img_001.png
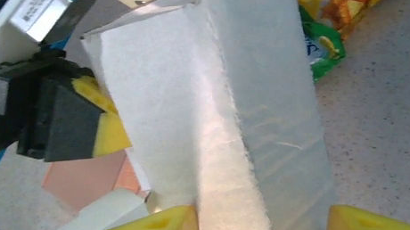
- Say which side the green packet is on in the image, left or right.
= right
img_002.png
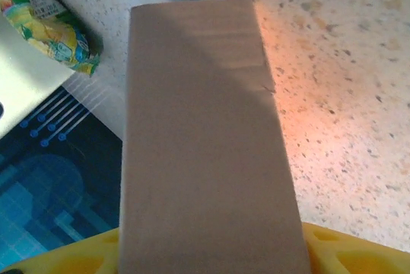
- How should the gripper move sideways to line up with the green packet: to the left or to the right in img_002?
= left
